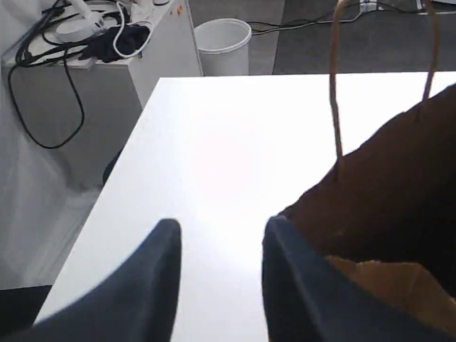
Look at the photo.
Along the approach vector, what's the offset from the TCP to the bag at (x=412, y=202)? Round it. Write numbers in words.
Eighteen centimetres.
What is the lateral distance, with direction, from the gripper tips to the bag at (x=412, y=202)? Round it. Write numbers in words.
Right fourteen centimetres.
